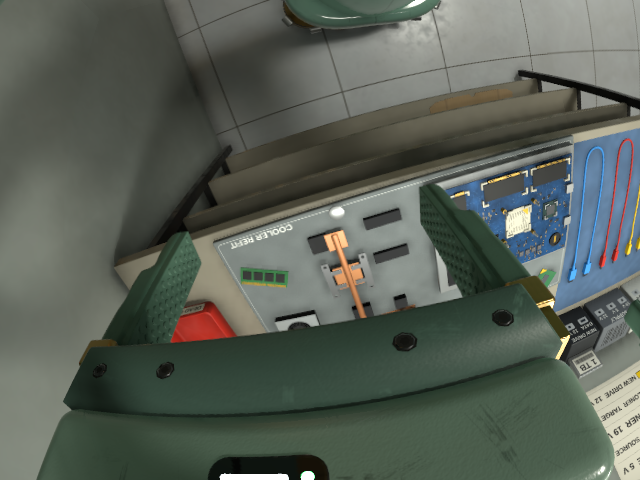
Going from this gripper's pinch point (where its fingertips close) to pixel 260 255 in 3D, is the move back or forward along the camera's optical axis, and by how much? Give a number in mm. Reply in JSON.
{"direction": "forward", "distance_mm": 297}

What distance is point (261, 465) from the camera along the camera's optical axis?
0.04m

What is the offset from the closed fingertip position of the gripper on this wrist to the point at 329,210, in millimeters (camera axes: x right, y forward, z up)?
(20, 262, 31)

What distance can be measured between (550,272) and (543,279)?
0.061 ft

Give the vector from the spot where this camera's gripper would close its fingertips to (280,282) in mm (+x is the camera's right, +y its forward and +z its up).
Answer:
(-50, 319, -68)

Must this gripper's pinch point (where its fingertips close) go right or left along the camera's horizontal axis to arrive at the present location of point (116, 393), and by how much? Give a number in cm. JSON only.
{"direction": "left", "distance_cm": 3.7}

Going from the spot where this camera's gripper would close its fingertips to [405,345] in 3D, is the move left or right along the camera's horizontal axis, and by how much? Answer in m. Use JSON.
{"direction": "right", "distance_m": 0.024}

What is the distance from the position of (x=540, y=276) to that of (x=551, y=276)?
26 mm

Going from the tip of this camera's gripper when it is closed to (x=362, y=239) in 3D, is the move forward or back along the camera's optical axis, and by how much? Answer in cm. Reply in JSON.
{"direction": "forward", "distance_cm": 29.0}

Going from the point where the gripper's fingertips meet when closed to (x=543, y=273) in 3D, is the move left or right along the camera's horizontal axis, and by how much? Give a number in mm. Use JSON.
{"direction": "right", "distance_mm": 409}

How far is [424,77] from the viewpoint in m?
1.04

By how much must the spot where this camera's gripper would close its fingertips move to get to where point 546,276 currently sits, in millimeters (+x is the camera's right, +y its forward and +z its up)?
(418, 340, -73)

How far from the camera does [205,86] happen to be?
1.03m

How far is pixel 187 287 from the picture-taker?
0.459ft

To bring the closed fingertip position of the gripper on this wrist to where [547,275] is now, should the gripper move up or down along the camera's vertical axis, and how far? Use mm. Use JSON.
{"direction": "down", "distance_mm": 71}

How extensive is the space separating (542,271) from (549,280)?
3.2 centimetres

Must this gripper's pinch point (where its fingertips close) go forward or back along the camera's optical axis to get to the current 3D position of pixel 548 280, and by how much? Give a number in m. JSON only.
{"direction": "forward", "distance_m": 0.344}

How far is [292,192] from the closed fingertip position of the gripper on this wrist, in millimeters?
516

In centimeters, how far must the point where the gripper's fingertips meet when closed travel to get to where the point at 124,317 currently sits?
8.8

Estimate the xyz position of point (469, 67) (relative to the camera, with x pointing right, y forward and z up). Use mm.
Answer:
(559, 1018, 645)
